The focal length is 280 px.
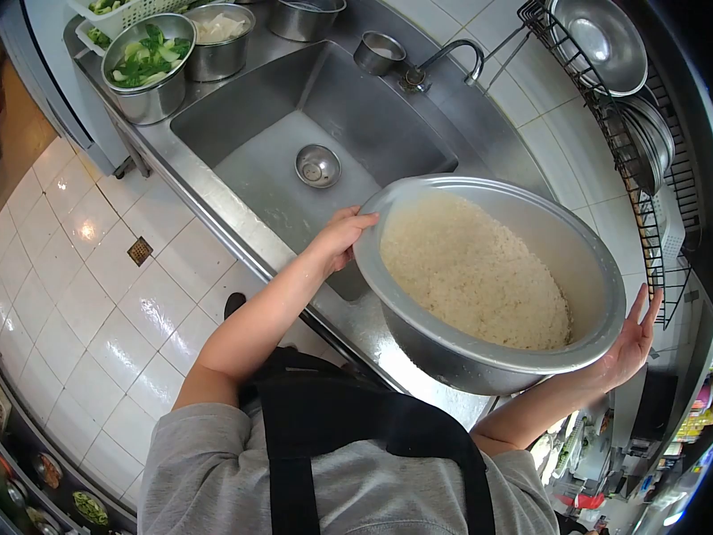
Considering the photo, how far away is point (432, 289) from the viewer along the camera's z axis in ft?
1.38

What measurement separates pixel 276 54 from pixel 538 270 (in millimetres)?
765

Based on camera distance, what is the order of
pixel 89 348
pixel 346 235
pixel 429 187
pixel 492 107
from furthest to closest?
pixel 89 348 → pixel 492 107 → pixel 429 187 → pixel 346 235

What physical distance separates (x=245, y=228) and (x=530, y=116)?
2.417ft

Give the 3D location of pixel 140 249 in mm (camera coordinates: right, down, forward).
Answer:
(-969, -95, 951)

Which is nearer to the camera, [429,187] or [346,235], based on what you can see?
[346,235]

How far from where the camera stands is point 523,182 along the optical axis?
663mm

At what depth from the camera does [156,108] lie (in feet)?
1.11

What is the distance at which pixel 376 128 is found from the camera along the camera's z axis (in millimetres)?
758

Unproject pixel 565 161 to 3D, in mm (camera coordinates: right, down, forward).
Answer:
(576, -290, 544)

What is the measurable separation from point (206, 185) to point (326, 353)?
104.4 centimetres

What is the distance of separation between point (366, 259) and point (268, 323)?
13.6 centimetres

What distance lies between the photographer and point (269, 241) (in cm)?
43.3

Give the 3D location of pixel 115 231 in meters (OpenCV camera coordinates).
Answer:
(-1.096, -0.181, 0.889)

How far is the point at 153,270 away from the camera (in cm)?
98.0

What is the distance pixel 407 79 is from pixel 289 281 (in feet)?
2.06

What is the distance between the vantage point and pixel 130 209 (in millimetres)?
934

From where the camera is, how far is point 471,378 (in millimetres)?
285

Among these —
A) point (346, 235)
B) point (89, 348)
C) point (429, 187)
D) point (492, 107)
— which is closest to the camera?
point (346, 235)

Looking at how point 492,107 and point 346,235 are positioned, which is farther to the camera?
point 492,107

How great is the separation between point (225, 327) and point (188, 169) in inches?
11.57

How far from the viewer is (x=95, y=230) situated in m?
0.83
